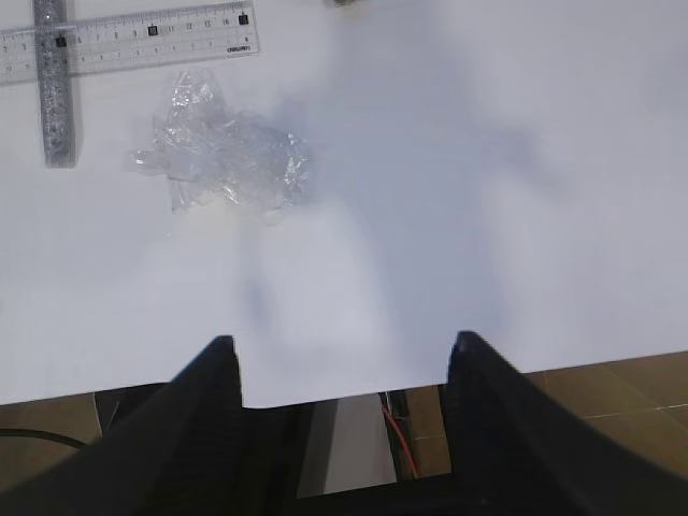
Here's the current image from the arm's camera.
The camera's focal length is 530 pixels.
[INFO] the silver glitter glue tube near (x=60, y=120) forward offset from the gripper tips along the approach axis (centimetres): 20.6
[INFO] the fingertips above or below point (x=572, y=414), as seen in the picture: above
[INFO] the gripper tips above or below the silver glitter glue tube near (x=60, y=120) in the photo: below
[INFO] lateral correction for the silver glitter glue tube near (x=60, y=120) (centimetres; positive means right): -15.5
